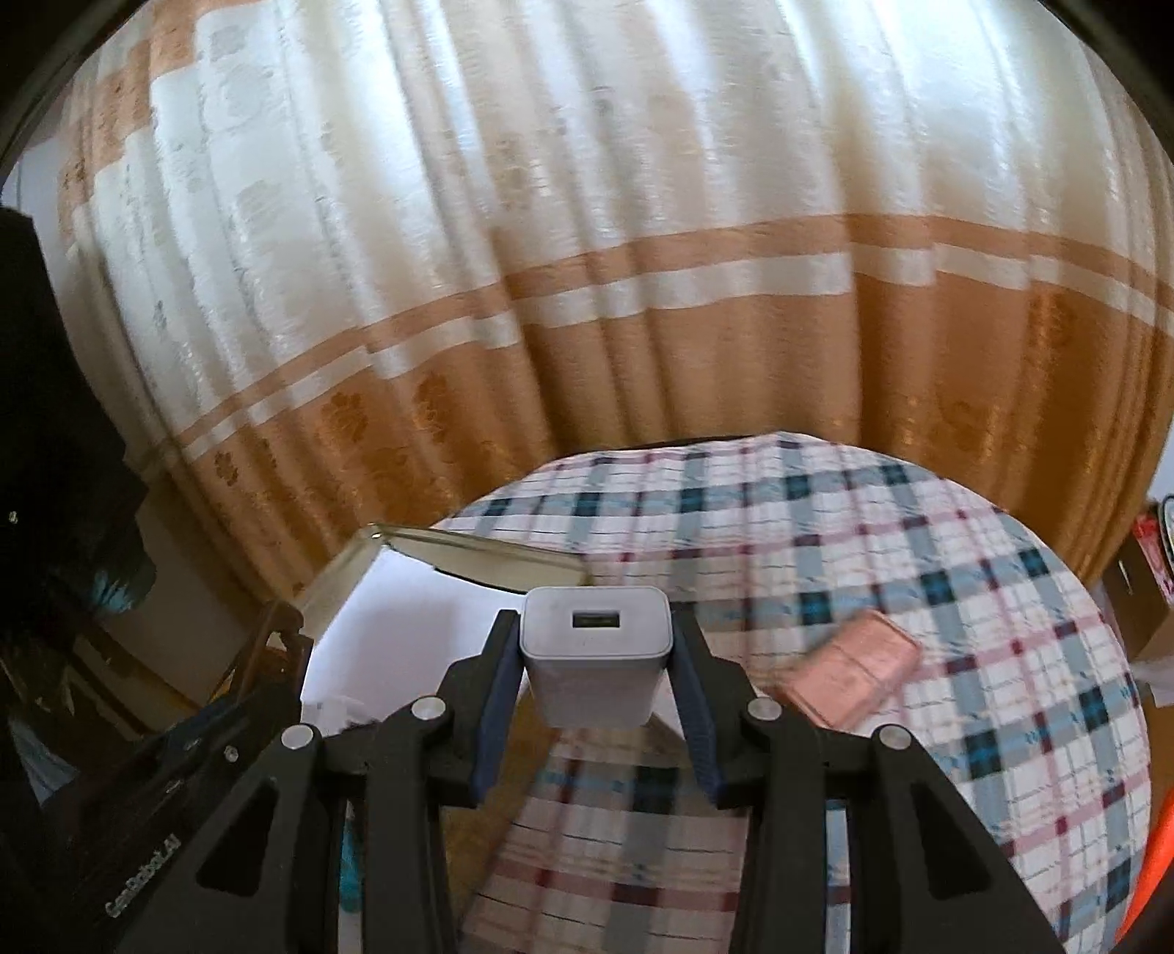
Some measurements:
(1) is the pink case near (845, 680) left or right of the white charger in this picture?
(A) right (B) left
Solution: (A)
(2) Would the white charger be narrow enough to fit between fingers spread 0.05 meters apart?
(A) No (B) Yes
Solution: (B)
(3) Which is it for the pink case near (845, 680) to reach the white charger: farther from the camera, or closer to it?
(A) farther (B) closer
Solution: (B)
